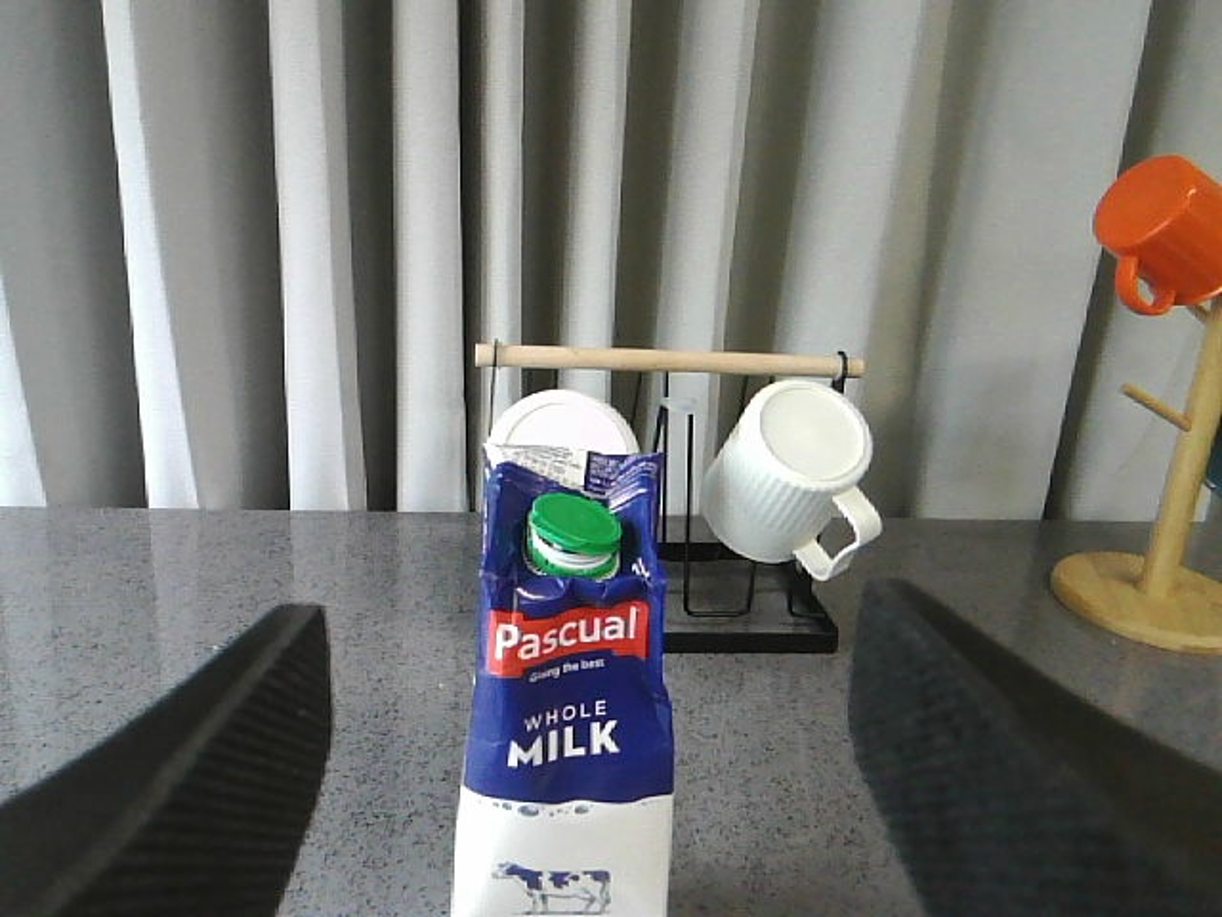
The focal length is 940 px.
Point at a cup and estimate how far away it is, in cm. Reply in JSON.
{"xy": [791, 463], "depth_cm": 52.9}
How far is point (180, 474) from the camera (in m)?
0.73
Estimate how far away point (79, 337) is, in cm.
71.6
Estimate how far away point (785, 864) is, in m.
0.43
